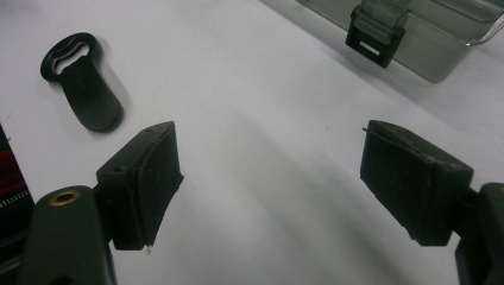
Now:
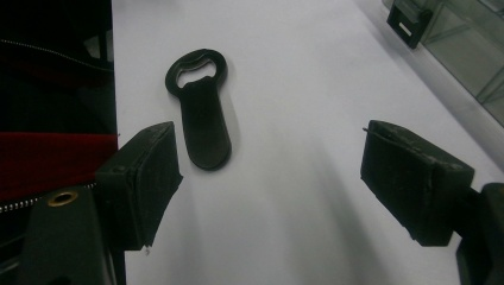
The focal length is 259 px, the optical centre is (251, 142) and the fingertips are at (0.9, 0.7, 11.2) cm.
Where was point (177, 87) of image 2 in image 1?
[56, 74]
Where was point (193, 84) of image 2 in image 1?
[70, 67]
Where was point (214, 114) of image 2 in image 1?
[97, 84]
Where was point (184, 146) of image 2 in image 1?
[76, 119]
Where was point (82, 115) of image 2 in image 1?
out of view
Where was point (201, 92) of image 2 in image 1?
[79, 70]
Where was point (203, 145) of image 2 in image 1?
[92, 112]
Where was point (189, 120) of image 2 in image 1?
[74, 97]
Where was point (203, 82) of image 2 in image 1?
[79, 62]
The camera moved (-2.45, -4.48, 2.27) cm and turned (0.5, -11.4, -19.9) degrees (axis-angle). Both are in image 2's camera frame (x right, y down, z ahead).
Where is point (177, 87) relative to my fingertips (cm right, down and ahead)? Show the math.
Same point in image 1: (56, 74)
Lens distortion: small
Without the rotation = (56, 74) rotated by (-0.5, 11.4, 19.9) degrees = (156, 36)
Parallax in y = 36 − 87 = -51 px
Pixels from centre = 36 − 142 = -106 px
Depth = (focal length × move down − pixels from centre × move ahead) / parallax = (259 × (-4.48) − (-106) × 2.27) / (-51) = (-1160.32 − (-240.62)) / (-51) = -919.7 / (-51) = 18.0 cm
Right of the camera = (x − centre x) × depth / focal length = (177 − 251) × 18.0 / 259 = -5.1 cm
Down from the camera = (y − centre y) × depth / focal length = (87 − 142) × 18.0 / 259 = -3.8 cm
Offset = (right, down, depth) − fingertips = (-5.1, -3.8, 18.0) − (0.9, 0.7, 11.2) = (-6.0, -4.5, 6.8) cm
Between the fingers? no
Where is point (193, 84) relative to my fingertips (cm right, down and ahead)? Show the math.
Same point in image 1: (70, 67)
Lens distortion: small
Without the rotation = (70, 67) rotated by (-0.5, 11.4, 19.9) degrees = (169, 33)
Parallax in y = 33 − 84 = -51 px
Pixels from centre = 33 − 142 = -109 px
Depth = (focal length × move down − pixels from centre × move ahead) / parallax = (259 × (-4.48) − (-109) × 2.27) / (-51) = (-1160.32 − (-247.43)) / (-51) = -912.89 / (-51) = 17.9 cm
Right of the camera = (x − centre x) × depth / focal length = (193 − 251) × 17.9 / 259 = -4.0 cm
Down from the camera = (y − centre y) × depth / focal length = (84 − 142) × 17.9 / 259 = -4.0 cm
Offset = (right, down, depth) − fingertips = (-4.0, -4.0, 17.9) − (0.9, 0.7, 11.2) = (-4.9, -4.7, 6.7) cm
Between the fingers? no
